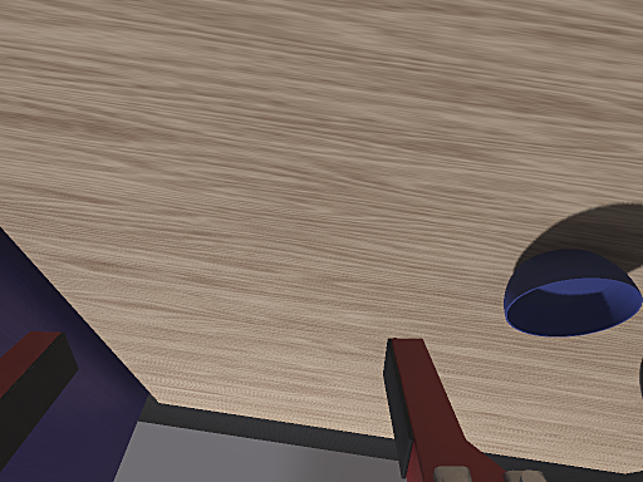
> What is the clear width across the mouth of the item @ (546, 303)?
About 7 centimeters.
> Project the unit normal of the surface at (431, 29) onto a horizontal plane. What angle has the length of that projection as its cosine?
About 90 deg.
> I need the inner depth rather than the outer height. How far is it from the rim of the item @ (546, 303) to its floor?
About 2 centimeters.
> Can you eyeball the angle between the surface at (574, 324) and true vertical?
About 8 deg.
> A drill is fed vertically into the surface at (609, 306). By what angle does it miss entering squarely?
About 76 deg.
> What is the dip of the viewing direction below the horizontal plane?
About 39 deg.
